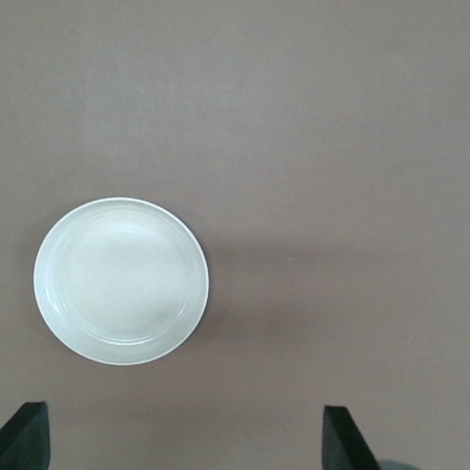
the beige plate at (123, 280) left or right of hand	Left.
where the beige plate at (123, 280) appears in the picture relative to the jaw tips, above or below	Above.
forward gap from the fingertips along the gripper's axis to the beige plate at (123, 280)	15.2 in.
